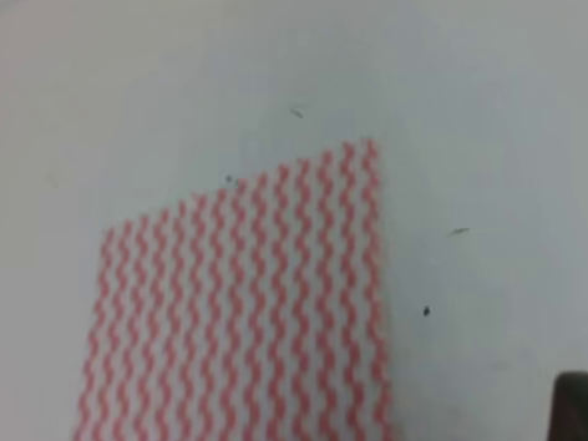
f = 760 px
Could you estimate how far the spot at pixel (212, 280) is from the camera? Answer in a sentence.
The estimated depth of the spot at pixel (212, 280) from the camera is 423 millimeters.
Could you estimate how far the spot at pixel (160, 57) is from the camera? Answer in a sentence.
The estimated depth of the spot at pixel (160, 57) from the camera is 577 millimeters.
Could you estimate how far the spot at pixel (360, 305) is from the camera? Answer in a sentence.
The estimated depth of the spot at pixel (360, 305) from the camera is 367 millimeters.
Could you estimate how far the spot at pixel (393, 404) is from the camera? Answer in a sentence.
The estimated depth of the spot at pixel (393, 404) from the camera is 331 millimeters.
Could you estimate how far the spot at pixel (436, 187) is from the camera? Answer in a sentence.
The estimated depth of the spot at pixel (436, 187) from the camera is 387 millimeters.
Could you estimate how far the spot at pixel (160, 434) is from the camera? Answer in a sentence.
The estimated depth of the spot at pixel (160, 434) from the camera is 385 millimeters.
